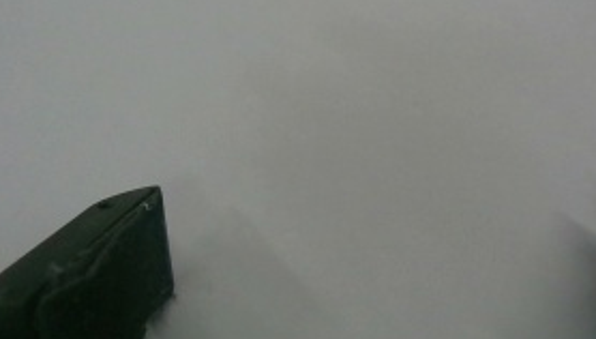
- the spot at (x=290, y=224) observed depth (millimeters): 107
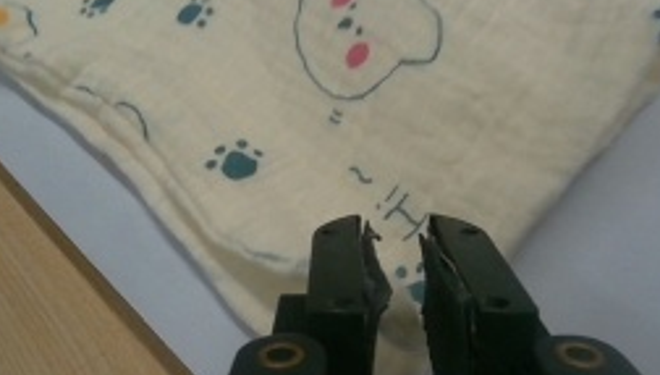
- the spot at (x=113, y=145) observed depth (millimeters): 191
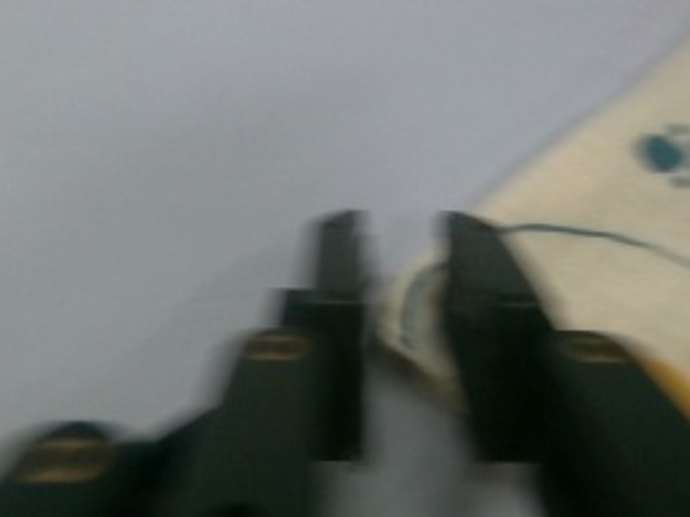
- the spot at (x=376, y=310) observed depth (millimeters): 98
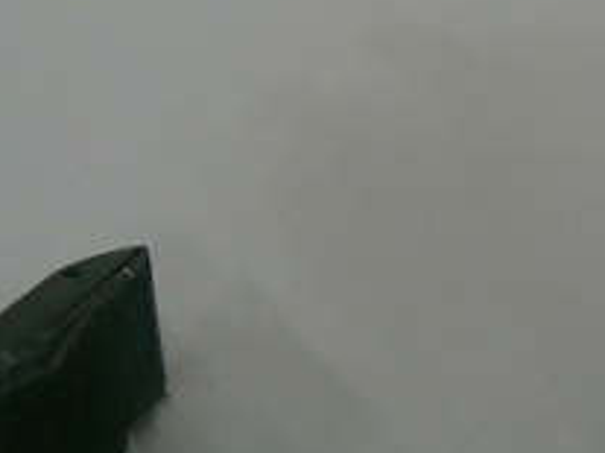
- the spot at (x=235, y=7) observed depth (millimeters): 146
